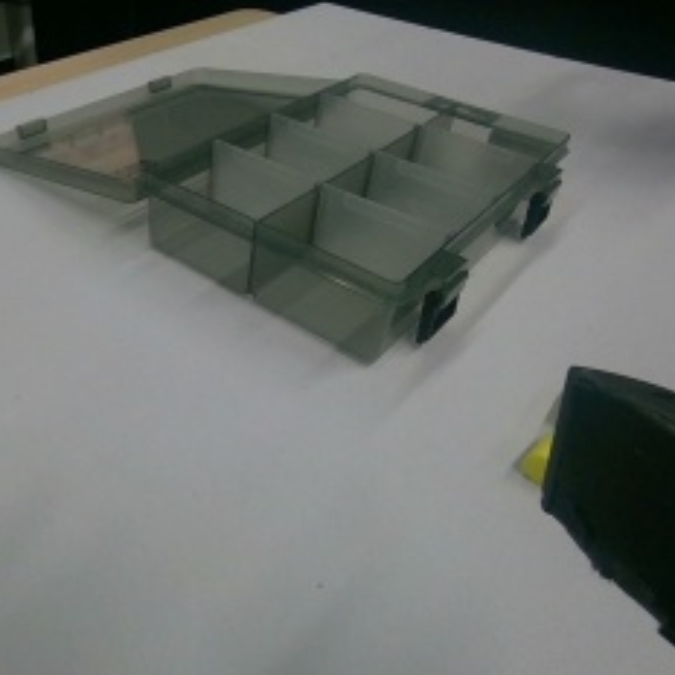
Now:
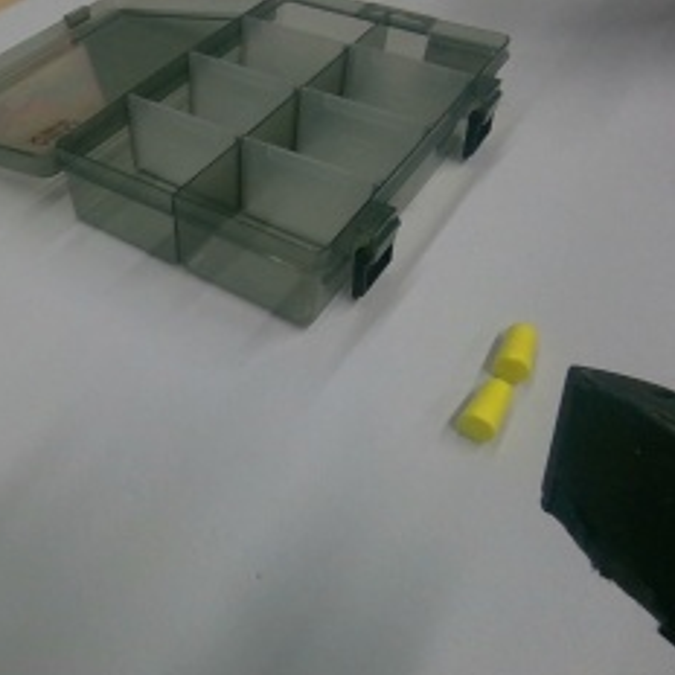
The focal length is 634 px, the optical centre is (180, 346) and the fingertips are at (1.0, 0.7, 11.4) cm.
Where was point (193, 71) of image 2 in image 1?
[272, 131]
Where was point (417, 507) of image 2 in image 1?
[480, 540]
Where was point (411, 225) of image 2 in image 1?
[474, 286]
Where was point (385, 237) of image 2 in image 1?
[455, 284]
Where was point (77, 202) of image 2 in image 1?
[154, 231]
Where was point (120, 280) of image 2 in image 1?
[188, 305]
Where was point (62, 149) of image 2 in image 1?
[151, 176]
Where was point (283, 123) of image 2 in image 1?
[356, 182]
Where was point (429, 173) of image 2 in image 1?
[489, 245]
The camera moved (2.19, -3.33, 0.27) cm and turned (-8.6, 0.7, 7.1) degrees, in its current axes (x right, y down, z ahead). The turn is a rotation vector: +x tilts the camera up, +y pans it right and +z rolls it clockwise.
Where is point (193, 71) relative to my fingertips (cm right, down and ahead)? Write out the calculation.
In image 1: (272, 131)
Lens distortion: small
Without the rotation = (272, 131) rotated by (8.6, -0.7, -7.1) degrees = (235, 9)
Disparity in y = 9 − 71 = -62 px
Pixels from centre = 9 − 346 = -337 px
Depth = (focal length × move down − pixels from centre × move ahead) / disparity = (634 × (-3.33) − (-337) × 0.27) / (-62) = (-2111.22 − (-90.99)) / (-62) = -2020.23 / (-62) = 32.6 cm
Right of the camera = (x − centre x) × depth / focal length = (193 − 180) × 32.6 / 634 = 0.7 cm
Down from the camera = (y − centre y) × depth / focal length = (71 − 346) × 32.6 / 634 = -14.1 cm
From the fingertips = (right, down, depth) − fingertips = (0.7, -14.1, 32.6) − (1.0, 0.7, 11.4) = (-0.3, -14.8, 21.2) cm
Would closing now pinch that exact spot? no
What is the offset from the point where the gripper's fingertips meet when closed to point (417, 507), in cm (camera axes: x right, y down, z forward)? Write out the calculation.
In image 1: (480, 540)
Lens distortion: small
Without the rotation = (480, 540) rotated by (8.6, -0.7, -7.1) degrees = (477, 403)
Disparity in y = 403 − 507 = -104 px
Pixels from centre = 403 − 346 = 57 px
Depth = (focal length × move down − pixels from centre × move ahead) / disparity = (634 × (-3.33) − 57 × 0.27) / (-104) = (-2111.22 − 15.39) / (-104) = -2126.61 / (-104) = 20.4 cm
Right of the camera = (x − centre x) × depth / focal length = (417 − 180) × 20.4 / 634 = 7.6 cm
Down from the camera = (y − centre y) × depth / focal length = (507 − 346) × 20.4 / 634 = 5.2 cm
From the fingertips = (right, down, depth) − fingertips = (7.6, 5.2, 20.4) − (1.0, 0.7, 11.4) = (6.6, 4.5, 9.0) cm
Would closing now pinch that exact spot? no
